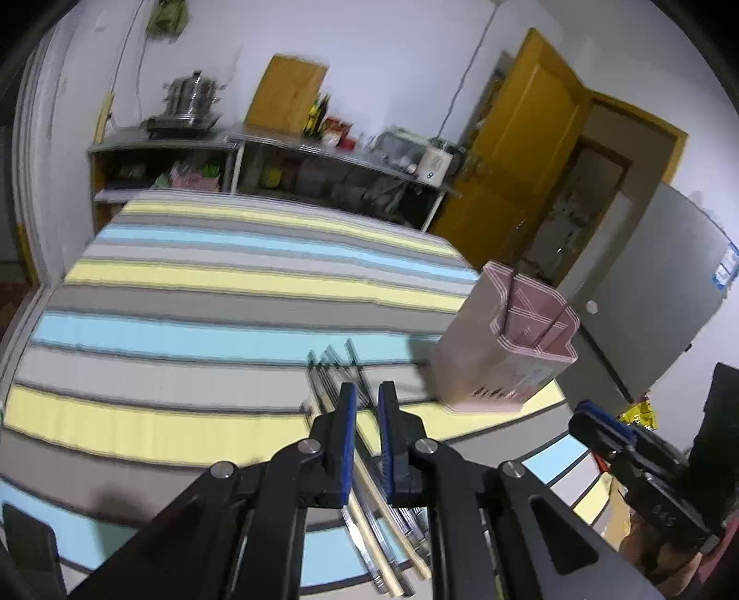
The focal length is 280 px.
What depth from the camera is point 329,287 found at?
0.384 metres

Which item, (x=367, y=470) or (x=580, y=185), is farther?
(x=580, y=185)

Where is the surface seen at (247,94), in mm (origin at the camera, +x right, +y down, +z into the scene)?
(-606, -1140, 1038)

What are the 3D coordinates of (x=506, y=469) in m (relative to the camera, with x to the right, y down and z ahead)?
(0.040, 0.043, 0.064)

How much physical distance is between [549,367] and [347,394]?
26.1 cm

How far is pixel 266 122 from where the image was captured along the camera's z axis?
1.144 m

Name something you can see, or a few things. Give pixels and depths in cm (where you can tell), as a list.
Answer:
- pink divided utensil holder (503, 341): 23.6 cm
- grey fridge (655, 295)
- striped tablecloth (184, 295): 27.9 cm

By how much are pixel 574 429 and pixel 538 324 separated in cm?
17.4

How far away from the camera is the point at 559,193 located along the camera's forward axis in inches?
102.77

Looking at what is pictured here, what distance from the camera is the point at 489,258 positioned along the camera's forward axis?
190.1cm

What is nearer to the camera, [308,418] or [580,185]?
[308,418]

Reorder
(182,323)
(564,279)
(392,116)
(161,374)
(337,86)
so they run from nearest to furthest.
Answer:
(161,374)
(182,323)
(337,86)
(392,116)
(564,279)

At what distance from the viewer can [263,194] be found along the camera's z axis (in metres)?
1.349

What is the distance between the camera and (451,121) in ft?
4.650

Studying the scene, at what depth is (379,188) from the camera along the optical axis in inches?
59.89

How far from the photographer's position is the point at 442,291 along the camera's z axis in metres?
0.495

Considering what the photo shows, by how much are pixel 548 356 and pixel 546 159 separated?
183.2cm

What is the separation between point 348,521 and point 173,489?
0.136 m
